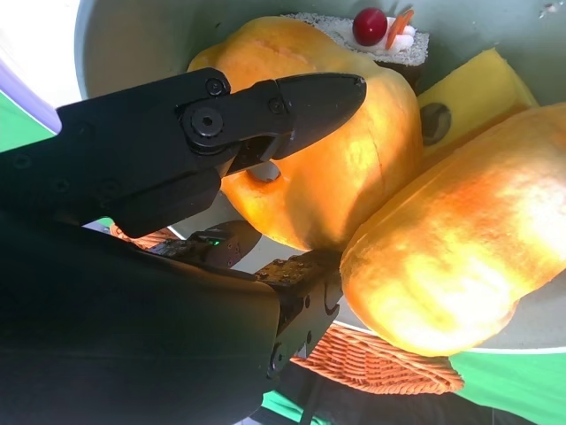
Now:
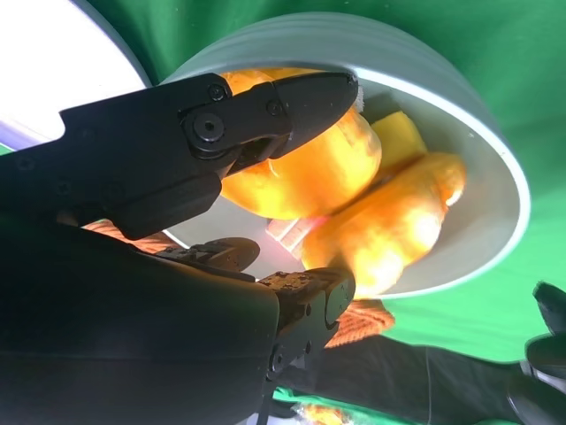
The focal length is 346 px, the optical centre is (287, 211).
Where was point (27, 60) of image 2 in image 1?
[71, 38]
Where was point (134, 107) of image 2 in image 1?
on the gripper
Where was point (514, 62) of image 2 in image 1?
out of view
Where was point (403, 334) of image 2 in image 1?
[469, 392]
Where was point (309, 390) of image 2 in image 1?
out of view
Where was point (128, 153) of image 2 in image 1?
on the gripper
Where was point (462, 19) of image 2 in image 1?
out of view
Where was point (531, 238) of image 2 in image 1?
out of view
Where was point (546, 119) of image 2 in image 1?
out of view
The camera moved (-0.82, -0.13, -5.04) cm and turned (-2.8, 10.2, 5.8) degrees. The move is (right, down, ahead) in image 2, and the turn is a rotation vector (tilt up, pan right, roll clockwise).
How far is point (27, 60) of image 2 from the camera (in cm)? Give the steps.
In image 1: (71, 38)
Lens distortion: small
Without the rotation = (71, 38) rotated by (2.8, -10.2, -5.8) degrees = (-56, 18)
Disparity in x = -56 − 27 = -83 px
Pixels from centre = -56 − 287 = -343 px
Depth = (focal length × move right − pixels from centre × move ahead) ÷ disparity = (346 × (-0.82) − (-343) × (-5.04)) ÷ (-83) = (-283.72 − 1728.72) ÷ (-83) = -2012.44 ÷ (-83) = 24.2 cm
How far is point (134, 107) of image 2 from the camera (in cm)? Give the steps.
In image 1: it moves with the camera, so can't triangulate
Estimated depth ≈ 7.3 cm
